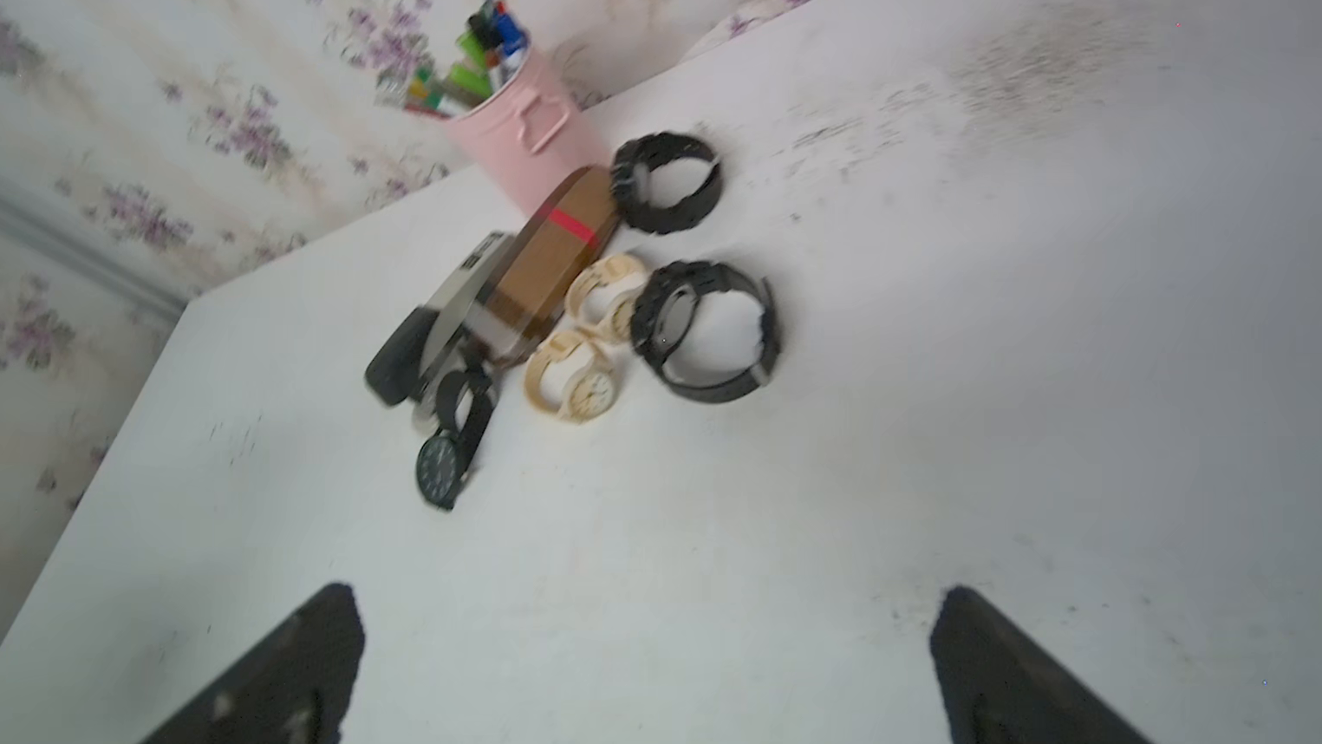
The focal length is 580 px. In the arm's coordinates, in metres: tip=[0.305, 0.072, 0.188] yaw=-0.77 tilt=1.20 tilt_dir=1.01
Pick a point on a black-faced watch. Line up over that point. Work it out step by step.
Black-faced watch: at (445, 472)
Going straight down, the gripper lands at: (869, 721)
Offset right in the picture ≈ -0.232 m
Offset up in the picture ≈ 0.129 m
Picture right, in the arm's axes = (cos(yaw), sin(yaw)) = (cos(-0.77), sin(-0.77)) = (0.718, -0.696)
Picture up, in the arm's axes = (-sin(yaw), cos(yaw)) = (0.696, 0.718)
Move = offset right × picture right + offset up × picture up = -0.232 × (0.718, -0.696) + 0.129 × (0.696, 0.718) = (-0.077, 0.254) m
Target = tip + move = (0.305, 0.072) + (-0.077, 0.254) = (0.228, 0.326) m
Length of the move = √((-0.077)² + 0.254²) = 0.265 m
Lined up before the move (within 0.02 m)? 0.265 ≥ 0.02, so no
